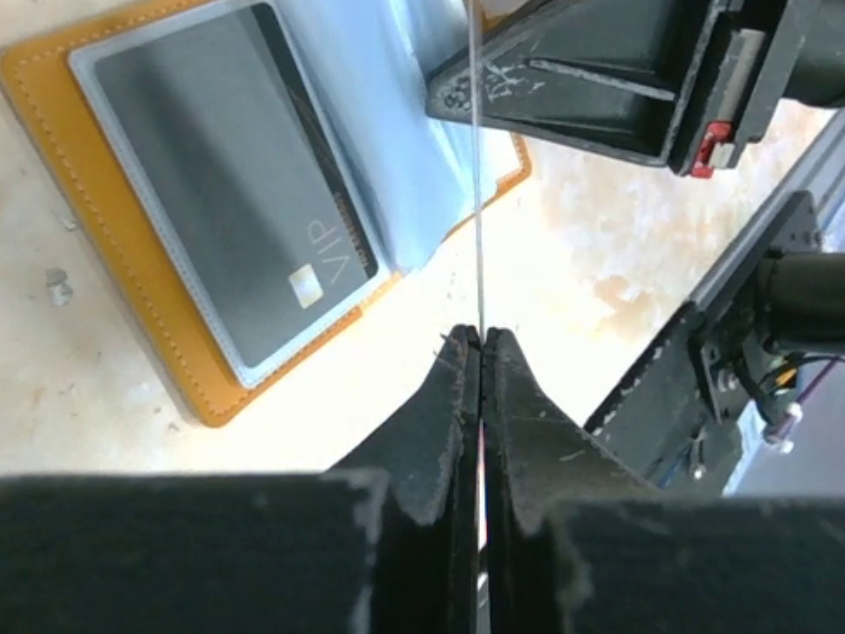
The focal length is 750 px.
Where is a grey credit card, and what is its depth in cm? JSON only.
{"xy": [198, 94], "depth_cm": 19.6}
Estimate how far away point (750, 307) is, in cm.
45.2
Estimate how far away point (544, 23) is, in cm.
22.8
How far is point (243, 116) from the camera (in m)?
0.206
